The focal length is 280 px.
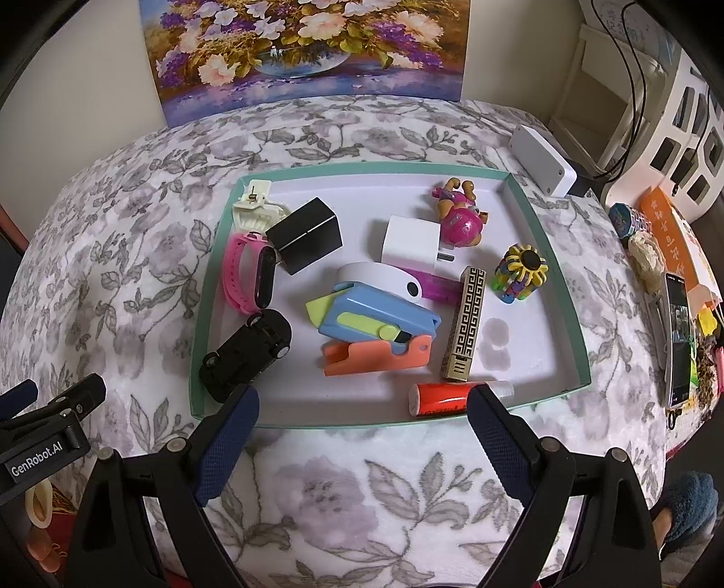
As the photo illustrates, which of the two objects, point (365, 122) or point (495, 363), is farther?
point (365, 122)

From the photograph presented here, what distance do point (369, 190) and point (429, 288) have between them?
5.09 inches

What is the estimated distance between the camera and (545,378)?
0.185 metres

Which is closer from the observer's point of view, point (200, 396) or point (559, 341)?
point (200, 396)

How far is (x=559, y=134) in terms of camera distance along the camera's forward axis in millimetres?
394

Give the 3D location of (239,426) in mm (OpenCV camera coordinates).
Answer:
(-44, 43, 89)

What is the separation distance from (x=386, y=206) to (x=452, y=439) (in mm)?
213

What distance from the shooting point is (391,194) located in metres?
0.264

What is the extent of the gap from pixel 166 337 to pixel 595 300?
16.71 inches

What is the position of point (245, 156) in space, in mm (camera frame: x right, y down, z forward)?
(-153, -207, 307)

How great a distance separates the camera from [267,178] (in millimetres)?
250

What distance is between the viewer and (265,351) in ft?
0.573

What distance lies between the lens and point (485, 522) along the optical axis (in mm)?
142

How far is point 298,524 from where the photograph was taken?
14.7 centimetres

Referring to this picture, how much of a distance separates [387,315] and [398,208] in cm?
14.3

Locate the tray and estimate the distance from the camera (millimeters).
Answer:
[531,338], 199 millimeters

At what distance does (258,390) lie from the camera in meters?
0.187

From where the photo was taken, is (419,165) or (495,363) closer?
(495,363)
